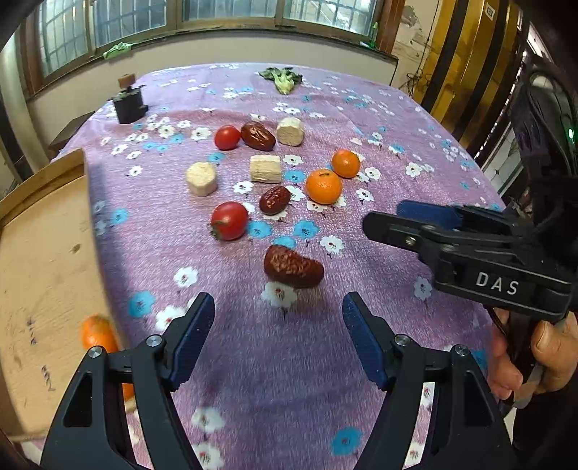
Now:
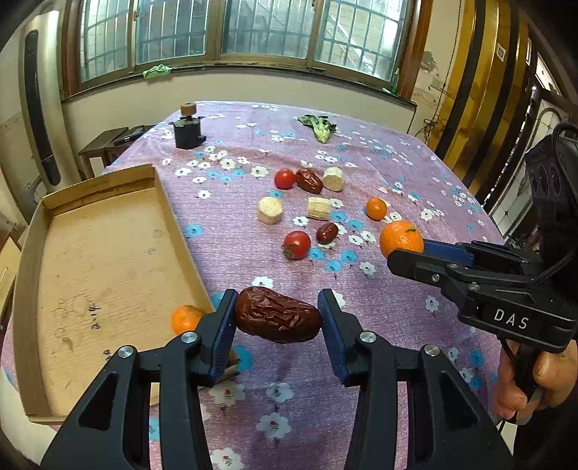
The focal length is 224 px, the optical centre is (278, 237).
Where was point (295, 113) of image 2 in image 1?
[258, 68]
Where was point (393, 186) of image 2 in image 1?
[370, 137]
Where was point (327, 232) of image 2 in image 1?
[272, 199]
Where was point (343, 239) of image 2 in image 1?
[298, 207]
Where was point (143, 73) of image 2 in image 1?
[104, 54]
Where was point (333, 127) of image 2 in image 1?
[299, 77]
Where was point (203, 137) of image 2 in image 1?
[145, 107]
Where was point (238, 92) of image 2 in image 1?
[203, 58]
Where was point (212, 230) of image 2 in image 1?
[137, 213]
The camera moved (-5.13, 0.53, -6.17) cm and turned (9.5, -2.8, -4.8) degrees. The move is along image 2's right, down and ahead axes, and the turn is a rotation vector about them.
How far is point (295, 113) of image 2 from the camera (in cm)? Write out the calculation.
Same point in image 1: (258, 68)
Lens distortion: too large to triangulate
Depth ≈ 64.0 cm
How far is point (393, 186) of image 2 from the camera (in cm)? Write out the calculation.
Same point in image 1: (370, 137)
Lens distortion: too large to triangulate
Depth ≈ 39.7 cm
